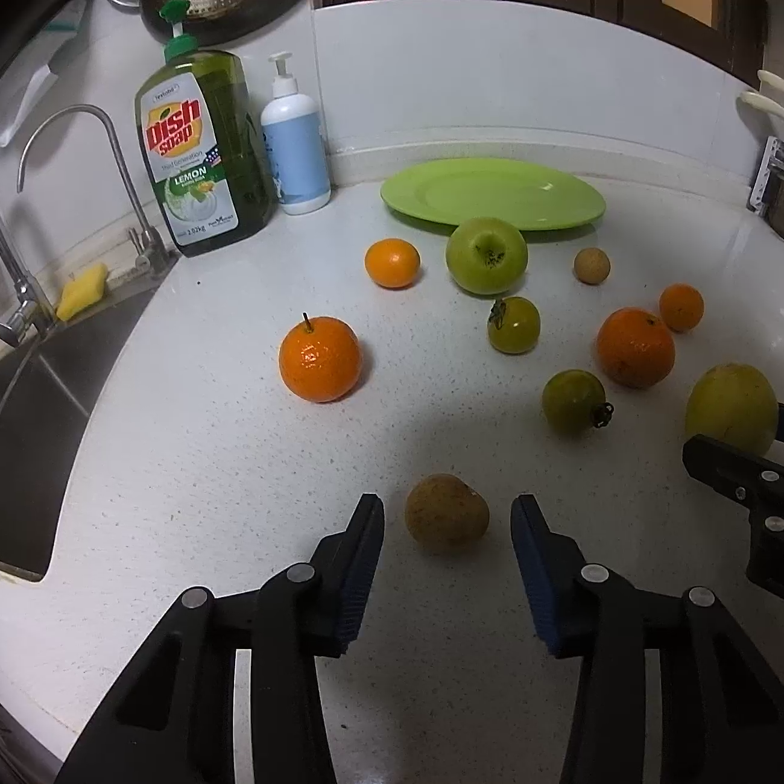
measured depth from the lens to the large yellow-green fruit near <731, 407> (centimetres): 12.3
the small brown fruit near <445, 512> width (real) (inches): 1.1
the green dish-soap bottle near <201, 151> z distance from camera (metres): 0.219
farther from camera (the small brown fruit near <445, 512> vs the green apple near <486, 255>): green apple
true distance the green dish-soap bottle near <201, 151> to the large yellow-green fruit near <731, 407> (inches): 16.9
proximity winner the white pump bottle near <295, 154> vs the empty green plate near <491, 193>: white pump bottle
